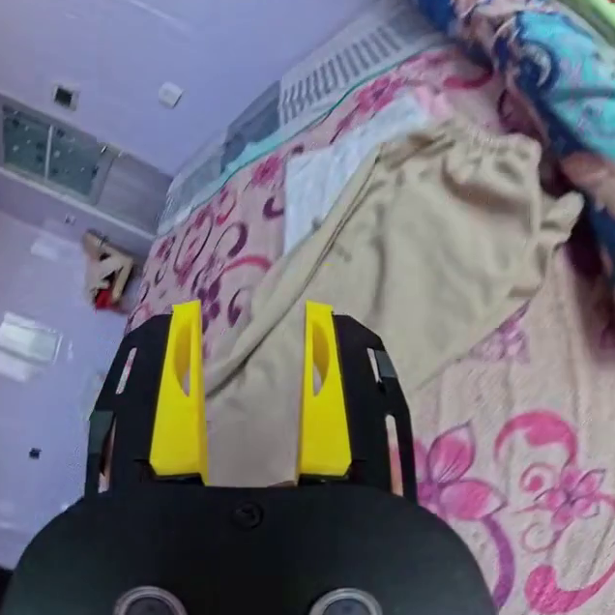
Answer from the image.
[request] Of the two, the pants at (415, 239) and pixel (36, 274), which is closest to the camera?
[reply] the pants at (415, 239)
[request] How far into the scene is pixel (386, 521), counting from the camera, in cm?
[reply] about 4.6 cm
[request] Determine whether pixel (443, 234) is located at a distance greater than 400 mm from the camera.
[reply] nope
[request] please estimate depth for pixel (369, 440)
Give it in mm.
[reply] about 69 mm
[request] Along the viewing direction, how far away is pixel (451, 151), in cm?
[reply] about 27.6 cm
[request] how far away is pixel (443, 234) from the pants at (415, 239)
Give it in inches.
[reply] about 1.2 in
